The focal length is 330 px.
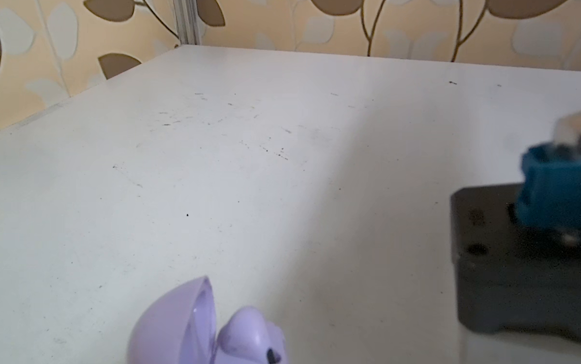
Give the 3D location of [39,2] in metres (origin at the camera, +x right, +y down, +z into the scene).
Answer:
(-0.371, -0.247, 0.458)

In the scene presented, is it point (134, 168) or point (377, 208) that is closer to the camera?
point (377, 208)

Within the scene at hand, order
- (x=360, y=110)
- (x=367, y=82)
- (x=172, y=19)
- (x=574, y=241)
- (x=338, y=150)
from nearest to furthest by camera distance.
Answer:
(x=574, y=241) < (x=338, y=150) < (x=360, y=110) < (x=367, y=82) < (x=172, y=19)

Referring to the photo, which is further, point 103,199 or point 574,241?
point 103,199

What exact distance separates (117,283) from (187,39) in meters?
0.665

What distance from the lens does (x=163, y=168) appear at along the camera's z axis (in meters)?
0.321

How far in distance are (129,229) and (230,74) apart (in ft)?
1.177

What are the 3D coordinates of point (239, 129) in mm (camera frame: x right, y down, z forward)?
(-63, -58, 389)

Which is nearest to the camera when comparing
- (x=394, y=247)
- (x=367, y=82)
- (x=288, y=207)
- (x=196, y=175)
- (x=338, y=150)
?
(x=394, y=247)

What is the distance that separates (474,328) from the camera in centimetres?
8.9

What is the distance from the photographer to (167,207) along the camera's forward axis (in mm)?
271

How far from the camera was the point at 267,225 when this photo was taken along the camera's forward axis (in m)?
0.255

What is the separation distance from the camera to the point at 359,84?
1.607 ft

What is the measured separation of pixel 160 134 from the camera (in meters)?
0.383

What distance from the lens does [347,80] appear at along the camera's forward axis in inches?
19.89

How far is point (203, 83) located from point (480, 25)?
0.448 metres

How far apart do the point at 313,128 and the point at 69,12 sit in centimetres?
44.3

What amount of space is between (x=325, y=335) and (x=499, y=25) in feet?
1.894

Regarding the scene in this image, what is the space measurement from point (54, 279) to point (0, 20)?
407mm

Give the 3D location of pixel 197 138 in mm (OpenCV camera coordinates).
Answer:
(-110, -47, 373)

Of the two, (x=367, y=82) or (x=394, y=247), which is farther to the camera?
(x=367, y=82)

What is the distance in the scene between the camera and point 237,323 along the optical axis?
3.44 inches

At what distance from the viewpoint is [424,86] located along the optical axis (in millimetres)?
478
